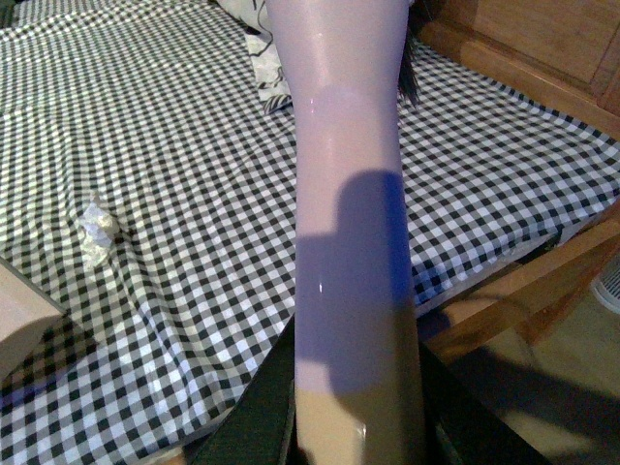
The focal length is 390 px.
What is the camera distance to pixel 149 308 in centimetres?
40.5

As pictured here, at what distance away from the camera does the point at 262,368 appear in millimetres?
76

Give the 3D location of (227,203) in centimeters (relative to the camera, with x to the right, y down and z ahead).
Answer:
(-10.9, -4.4, 51.1)

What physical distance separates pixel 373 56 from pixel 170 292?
402mm

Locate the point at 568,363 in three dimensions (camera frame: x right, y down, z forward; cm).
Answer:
(57.0, 28.0, 84.2)

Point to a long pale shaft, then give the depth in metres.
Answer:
(350, 193), 0.075 metres

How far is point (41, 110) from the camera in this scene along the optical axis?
2.439ft

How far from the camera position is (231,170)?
55.6 centimetres

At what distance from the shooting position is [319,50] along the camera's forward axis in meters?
0.084

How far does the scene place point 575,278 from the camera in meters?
0.595

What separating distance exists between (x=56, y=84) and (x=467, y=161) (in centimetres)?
83.5

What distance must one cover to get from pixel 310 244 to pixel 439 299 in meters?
0.404

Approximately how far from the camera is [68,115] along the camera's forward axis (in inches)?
28.38

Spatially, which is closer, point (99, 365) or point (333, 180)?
point (333, 180)

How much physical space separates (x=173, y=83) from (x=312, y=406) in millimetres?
804

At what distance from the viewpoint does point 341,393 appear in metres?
0.066

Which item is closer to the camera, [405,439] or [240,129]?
[405,439]
